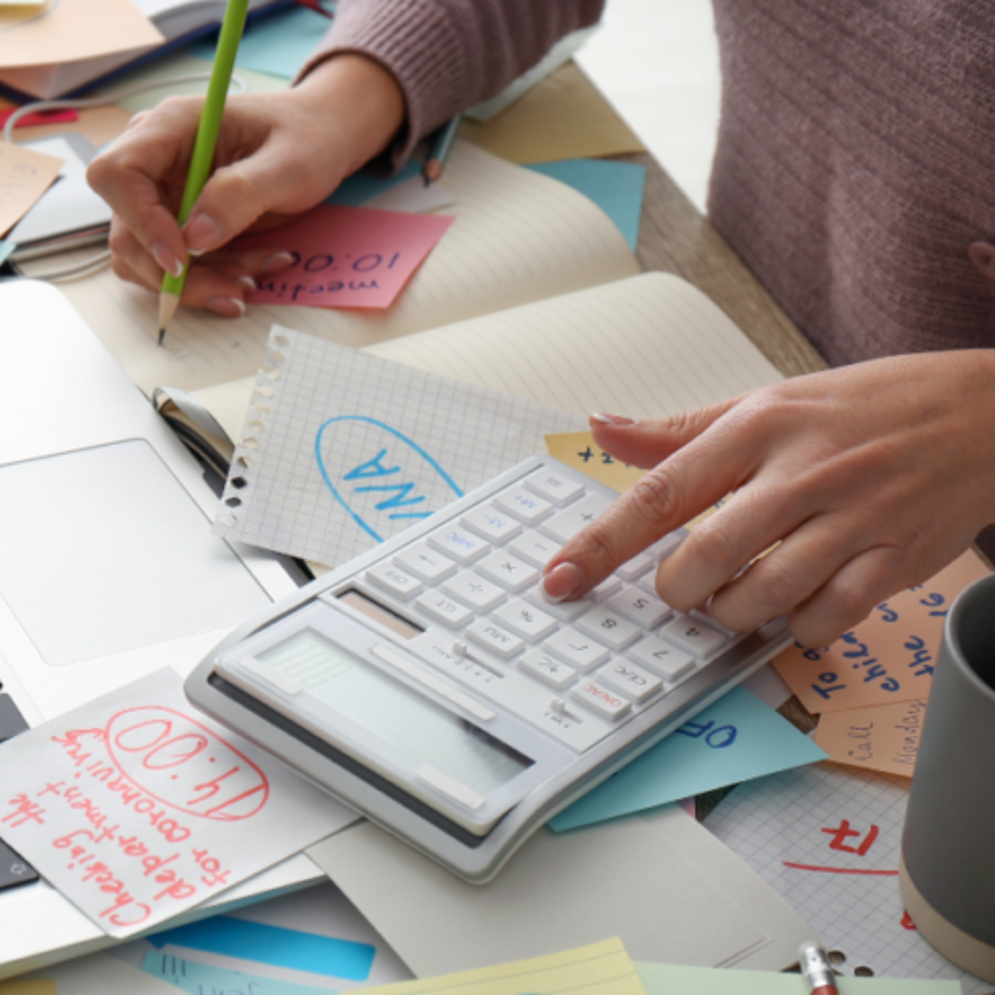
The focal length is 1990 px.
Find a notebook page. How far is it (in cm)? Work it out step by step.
Location: (449, 284)
Edge pixels: (111, 351), (612, 221)
Apparent size = sqrt((612 - 111)**2 + (351 - 221)**2) = 518 px
Actual size ~ 21.4 cm
Depth = focal length * actual size / apparent size = 1990 * 21.4 / 518 = 82.2 cm
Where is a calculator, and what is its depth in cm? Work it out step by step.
Location: (476, 669)
Edge pixels: (196, 704), (786, 620)
Apparent size = sqrt((786 - 196)**2 + (704 - 620)**2) = 596 px
Actual size ~ 17.8 cm
Depth = focal length * actual size / apparent size = 1990 * 17.8 / 596 = 59.4 cm
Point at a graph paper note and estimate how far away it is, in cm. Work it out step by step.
Location: (363, 449)
Edge pixels: (233, 474), (575, 416)
Apparent size = sqrt((575 - 233)**2 + (474 - 416)**2) = 347 px
Actual size ~ 12.3 cm
Depth = focal length * actual size / apparent size = 1990 * 12.3 / 347 = 70.5 cm
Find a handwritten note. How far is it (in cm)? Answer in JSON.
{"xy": [141, 806], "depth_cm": 57.0}
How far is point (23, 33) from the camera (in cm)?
93.8
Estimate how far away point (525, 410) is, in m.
0.725
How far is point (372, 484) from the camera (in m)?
0.691
